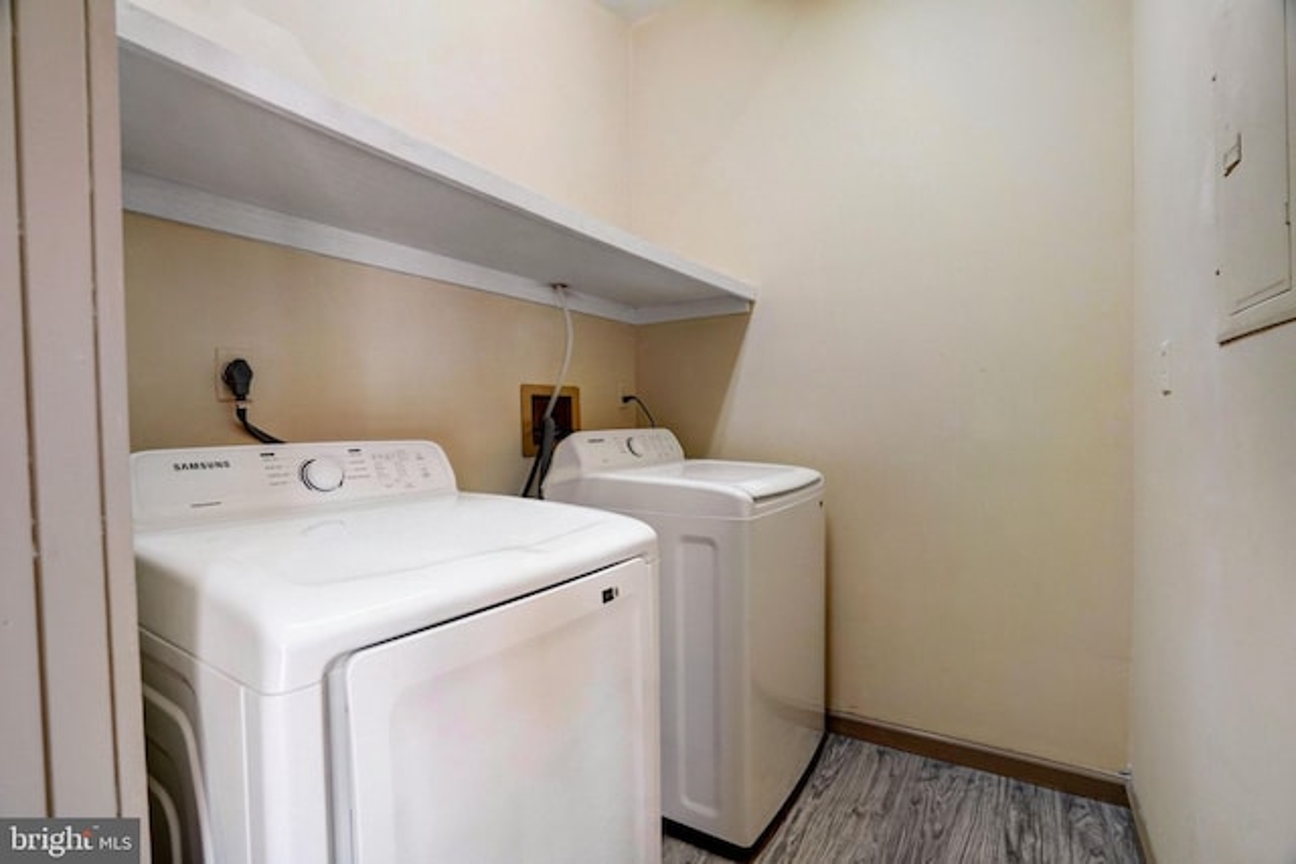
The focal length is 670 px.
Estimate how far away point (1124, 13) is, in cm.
156.1
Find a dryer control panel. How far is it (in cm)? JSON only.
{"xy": [278, 478], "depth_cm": 117.7}
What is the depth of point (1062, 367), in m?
1.641
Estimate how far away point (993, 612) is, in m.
1.741
